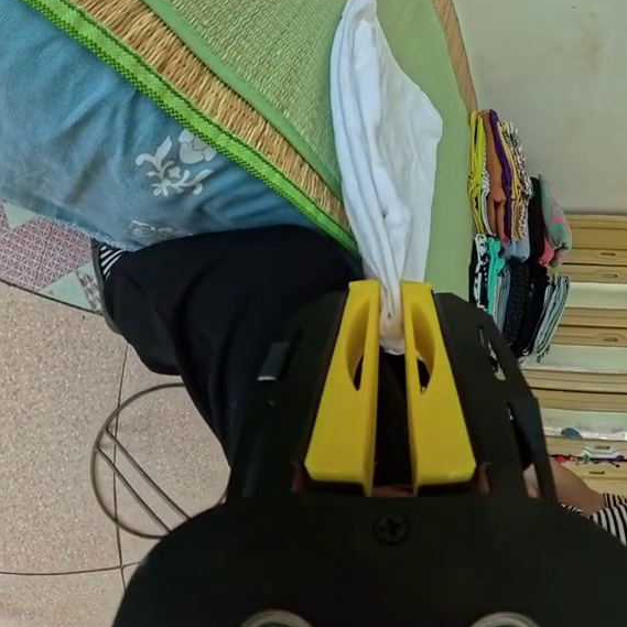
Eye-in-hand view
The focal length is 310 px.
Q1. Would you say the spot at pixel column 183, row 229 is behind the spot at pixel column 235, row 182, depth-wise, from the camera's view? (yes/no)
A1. Yes

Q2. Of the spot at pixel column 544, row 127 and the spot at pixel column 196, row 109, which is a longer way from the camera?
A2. The spot at pixel column 544, row 127

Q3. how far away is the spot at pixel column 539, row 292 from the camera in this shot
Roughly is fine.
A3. 51 inches

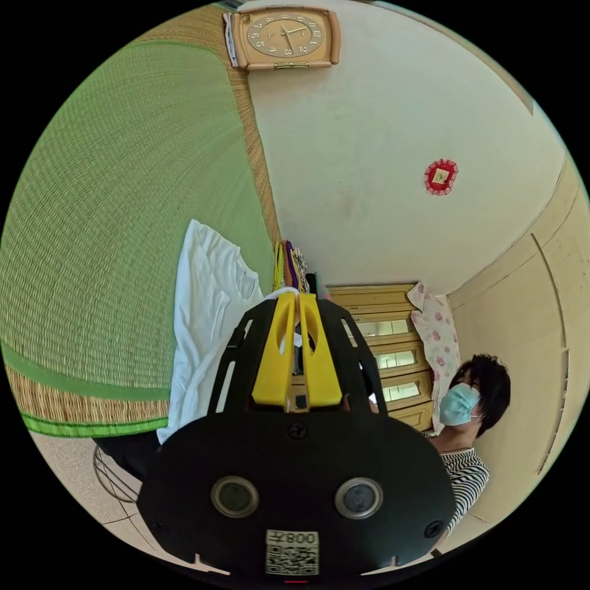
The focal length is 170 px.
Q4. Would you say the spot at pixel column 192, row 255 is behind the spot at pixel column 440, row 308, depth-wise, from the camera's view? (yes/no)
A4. No

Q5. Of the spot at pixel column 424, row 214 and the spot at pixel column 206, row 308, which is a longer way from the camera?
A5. The spot at pixel column 424, row 214

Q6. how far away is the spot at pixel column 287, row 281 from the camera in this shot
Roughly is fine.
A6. 48 inches

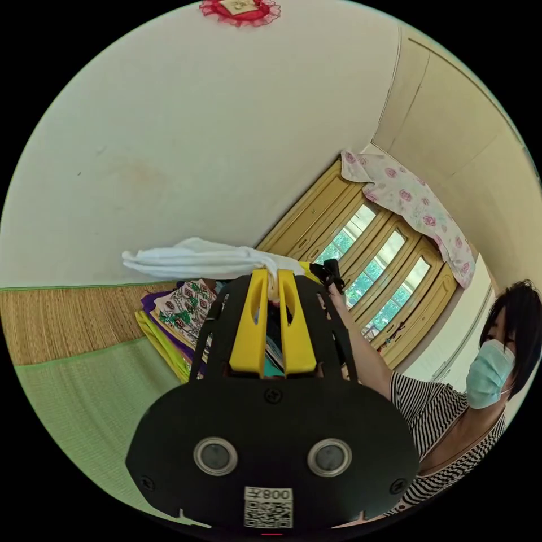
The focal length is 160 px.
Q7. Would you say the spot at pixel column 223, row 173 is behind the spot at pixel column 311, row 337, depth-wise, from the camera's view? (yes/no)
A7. Yes

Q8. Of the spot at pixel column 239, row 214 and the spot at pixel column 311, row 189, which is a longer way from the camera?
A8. The spot at pixel column 311, row 189

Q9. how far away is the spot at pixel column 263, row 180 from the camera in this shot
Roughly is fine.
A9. 40 inches

